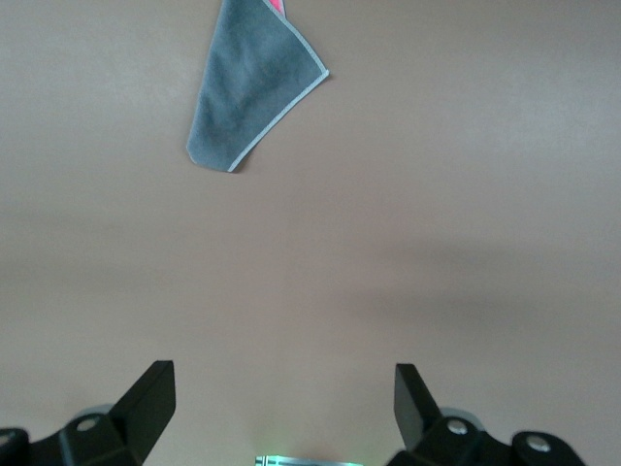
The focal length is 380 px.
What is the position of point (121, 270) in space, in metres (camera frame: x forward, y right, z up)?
(0.581, -0.297, -0.056)

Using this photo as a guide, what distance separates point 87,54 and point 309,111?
1.029 ft

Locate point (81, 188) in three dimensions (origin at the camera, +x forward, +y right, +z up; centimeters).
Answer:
(55.3, -34.3, 6.8)

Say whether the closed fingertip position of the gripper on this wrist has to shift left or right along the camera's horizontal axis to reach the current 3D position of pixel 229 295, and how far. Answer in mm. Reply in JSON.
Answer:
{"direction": "left", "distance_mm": 120}

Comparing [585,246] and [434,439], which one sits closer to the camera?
[434,439]

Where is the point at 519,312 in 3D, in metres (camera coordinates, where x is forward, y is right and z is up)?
(0.591, 0.328, -0.123)

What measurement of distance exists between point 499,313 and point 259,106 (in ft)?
1.59

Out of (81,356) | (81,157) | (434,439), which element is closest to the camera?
(434,439)

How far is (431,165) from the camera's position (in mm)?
545

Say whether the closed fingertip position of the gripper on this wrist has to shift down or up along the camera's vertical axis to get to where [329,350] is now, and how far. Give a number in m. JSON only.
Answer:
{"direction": "down", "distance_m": 0.129}

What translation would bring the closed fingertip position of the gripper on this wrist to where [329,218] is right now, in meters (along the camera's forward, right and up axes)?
(0.399, 0.035, 0.083)

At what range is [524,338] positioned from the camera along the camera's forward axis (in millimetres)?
600

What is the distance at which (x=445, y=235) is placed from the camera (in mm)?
566

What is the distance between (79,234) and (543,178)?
0.70 meters

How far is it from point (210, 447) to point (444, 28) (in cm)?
75.8

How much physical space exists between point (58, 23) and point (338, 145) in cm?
41.3

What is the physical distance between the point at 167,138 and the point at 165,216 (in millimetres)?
114

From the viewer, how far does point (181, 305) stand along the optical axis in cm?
59.4

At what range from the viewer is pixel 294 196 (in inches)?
21.92

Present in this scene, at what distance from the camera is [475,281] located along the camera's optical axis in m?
0.58

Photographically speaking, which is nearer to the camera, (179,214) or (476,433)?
(476,433)

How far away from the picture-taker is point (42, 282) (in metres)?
0.58

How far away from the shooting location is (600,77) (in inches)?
20.33

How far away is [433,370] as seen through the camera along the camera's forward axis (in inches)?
24.16

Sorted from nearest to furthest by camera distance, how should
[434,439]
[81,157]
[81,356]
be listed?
[434,439] → [81,157] → [81,356]

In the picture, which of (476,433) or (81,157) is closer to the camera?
(476,433)

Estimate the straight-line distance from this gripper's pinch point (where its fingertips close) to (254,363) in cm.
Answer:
48.3
